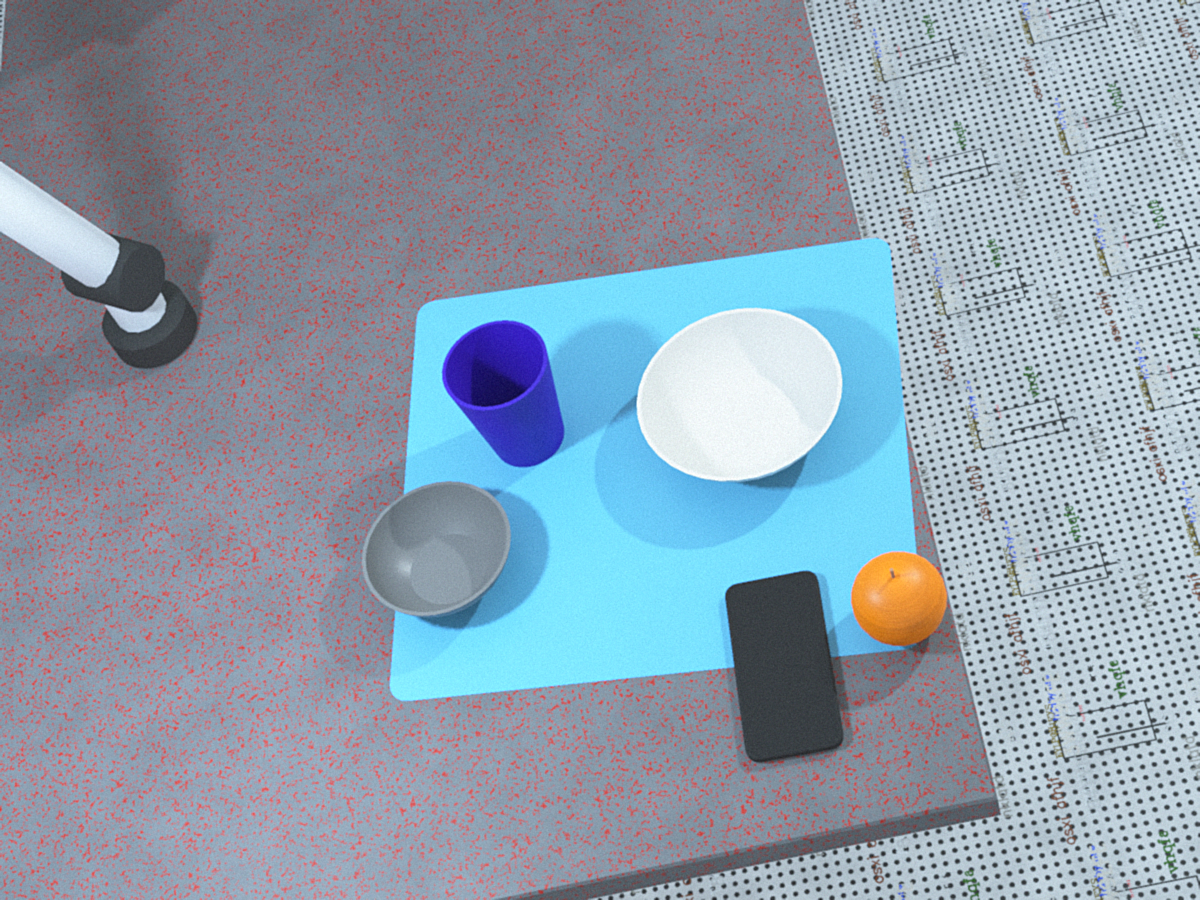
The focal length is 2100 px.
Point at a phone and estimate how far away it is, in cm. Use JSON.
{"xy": [783, 667], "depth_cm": 147.8}
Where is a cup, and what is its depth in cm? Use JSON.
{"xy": [499, 379], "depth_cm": 163.5}
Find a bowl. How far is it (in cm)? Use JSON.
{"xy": [436, 549], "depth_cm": 160.8}
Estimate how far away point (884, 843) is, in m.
2.386
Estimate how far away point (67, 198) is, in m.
1.925
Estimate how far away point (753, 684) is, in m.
1.476
